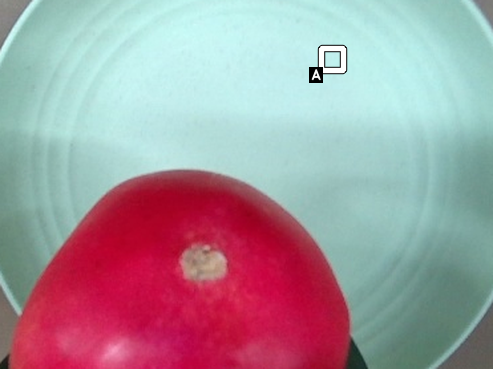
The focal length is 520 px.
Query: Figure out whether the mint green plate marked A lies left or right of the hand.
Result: right
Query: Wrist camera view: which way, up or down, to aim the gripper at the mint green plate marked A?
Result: up
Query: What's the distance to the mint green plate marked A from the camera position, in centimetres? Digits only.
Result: 22
